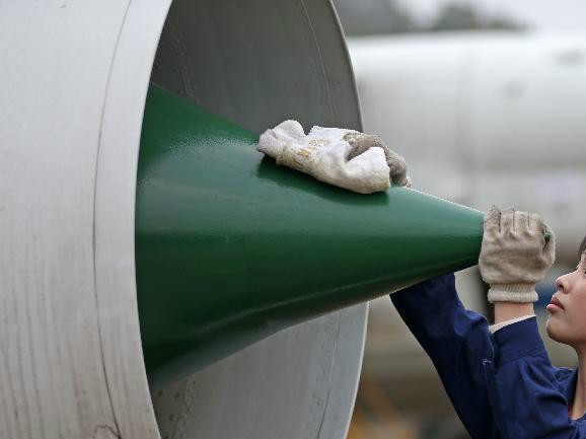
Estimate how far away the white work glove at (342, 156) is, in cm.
912.9
